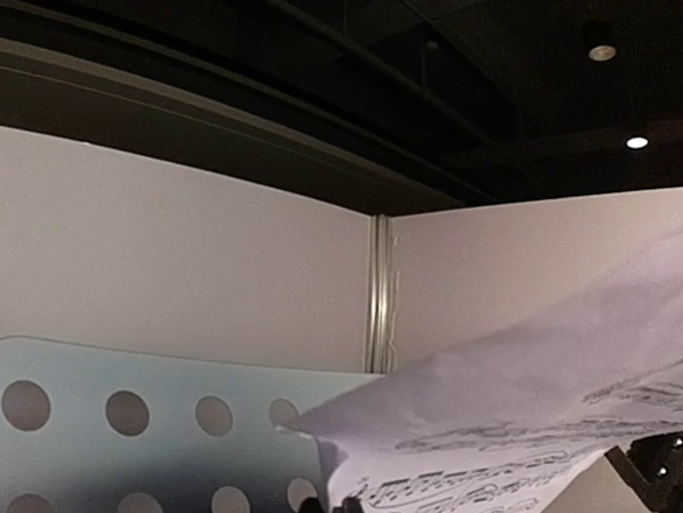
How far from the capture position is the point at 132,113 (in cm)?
229.0

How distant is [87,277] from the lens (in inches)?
20.37

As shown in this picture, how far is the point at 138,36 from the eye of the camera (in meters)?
1.929

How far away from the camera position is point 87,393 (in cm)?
15.8

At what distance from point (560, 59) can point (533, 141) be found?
110.7 cm

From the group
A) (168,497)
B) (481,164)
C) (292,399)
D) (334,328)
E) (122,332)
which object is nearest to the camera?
(168,497)

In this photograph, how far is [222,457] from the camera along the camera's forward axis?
187mm

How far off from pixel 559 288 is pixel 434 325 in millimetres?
249

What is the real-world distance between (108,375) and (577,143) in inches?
148.21

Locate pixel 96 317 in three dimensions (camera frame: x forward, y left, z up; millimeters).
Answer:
(522, 311, -74)

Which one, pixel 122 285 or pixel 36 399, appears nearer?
pixel 36 399

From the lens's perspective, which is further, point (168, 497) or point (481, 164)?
point (481, 164)

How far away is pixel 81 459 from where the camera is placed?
14.2 centimetres

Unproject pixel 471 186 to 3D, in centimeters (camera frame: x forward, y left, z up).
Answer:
(414.4, -120.7, 65.9)

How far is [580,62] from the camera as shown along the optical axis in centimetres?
229.8

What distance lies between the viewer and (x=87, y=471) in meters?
0.141

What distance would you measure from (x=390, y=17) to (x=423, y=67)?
0.710 meters

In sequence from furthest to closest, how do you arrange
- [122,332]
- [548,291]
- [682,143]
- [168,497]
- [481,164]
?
[481,164] → [682,143] → [548,291] → [122,332] → [168,497]

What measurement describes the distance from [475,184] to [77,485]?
169.59 inches

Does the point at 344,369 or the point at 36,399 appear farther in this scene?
the point at 344,369

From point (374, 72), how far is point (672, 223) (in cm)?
244.5

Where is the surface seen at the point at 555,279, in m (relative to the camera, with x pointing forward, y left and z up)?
(0.688, -0.346, -0.033)

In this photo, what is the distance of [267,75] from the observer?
2525 millimetres
